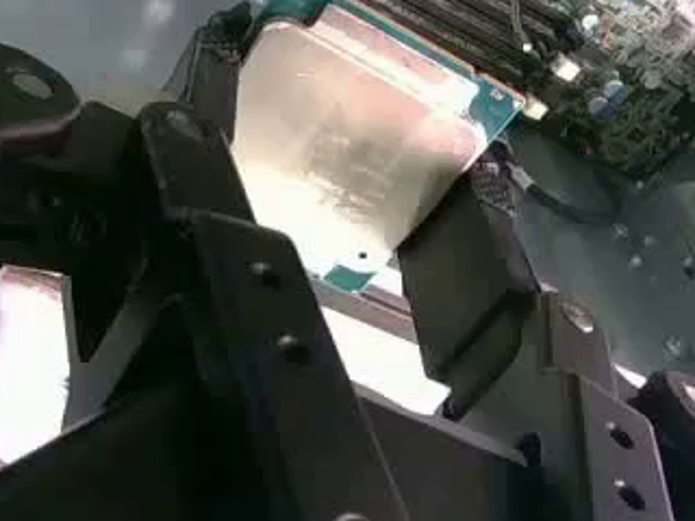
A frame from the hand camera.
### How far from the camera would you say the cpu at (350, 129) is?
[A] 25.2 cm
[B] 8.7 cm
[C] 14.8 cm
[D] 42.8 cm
C

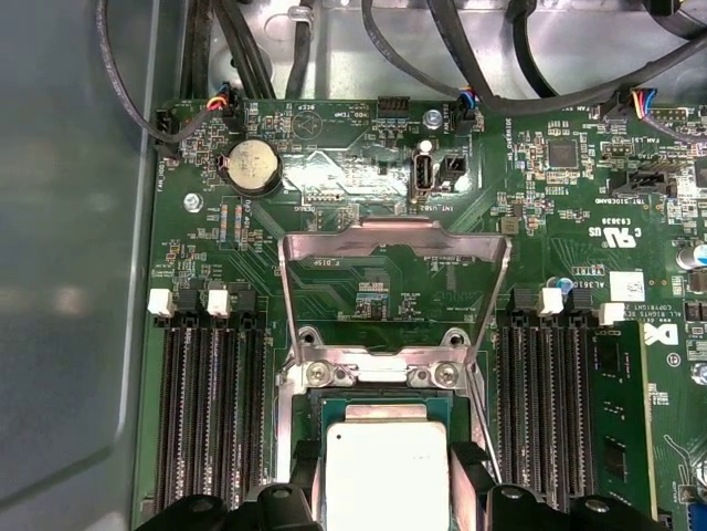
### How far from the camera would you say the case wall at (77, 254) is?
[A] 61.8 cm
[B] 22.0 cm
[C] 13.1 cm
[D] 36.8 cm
C

